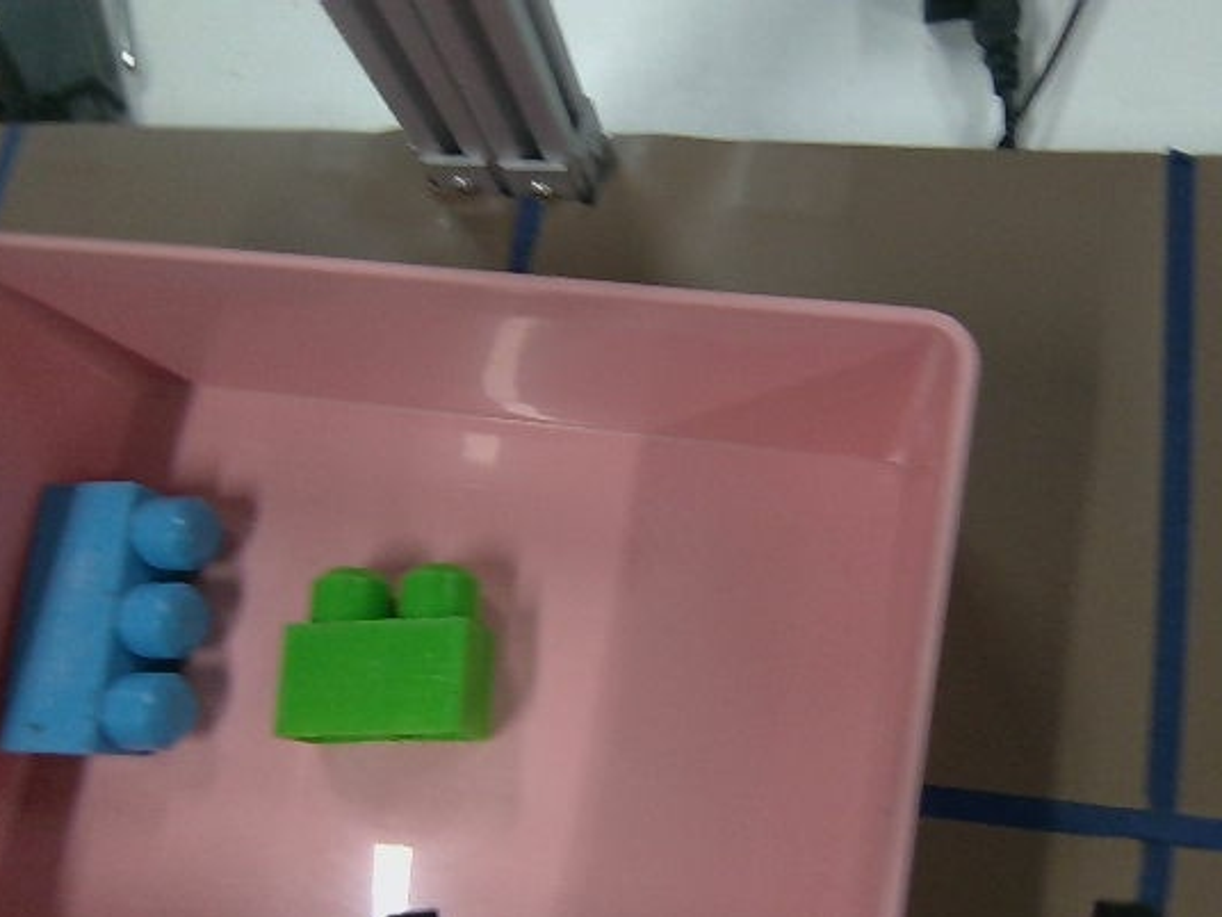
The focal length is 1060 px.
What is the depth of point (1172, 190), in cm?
37.6
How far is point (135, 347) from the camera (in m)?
0.388
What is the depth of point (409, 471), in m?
0.396
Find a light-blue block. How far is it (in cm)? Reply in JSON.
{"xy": [112, 617], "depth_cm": 36.5}
